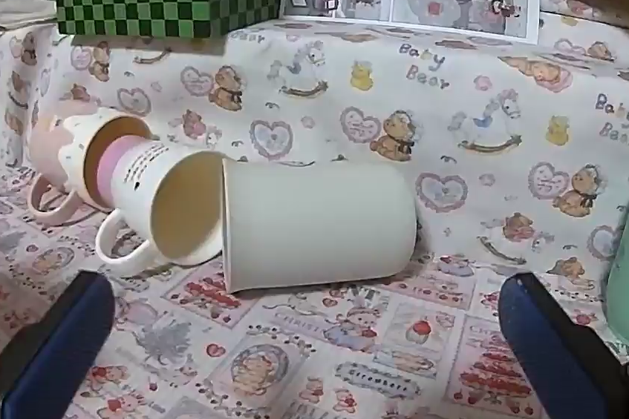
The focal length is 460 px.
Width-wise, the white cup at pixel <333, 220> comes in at 6.8 centimetres.
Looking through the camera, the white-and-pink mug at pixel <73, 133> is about 31.8 centimetres away.
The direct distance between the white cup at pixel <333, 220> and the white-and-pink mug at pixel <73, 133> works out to 21.3 centimetres.
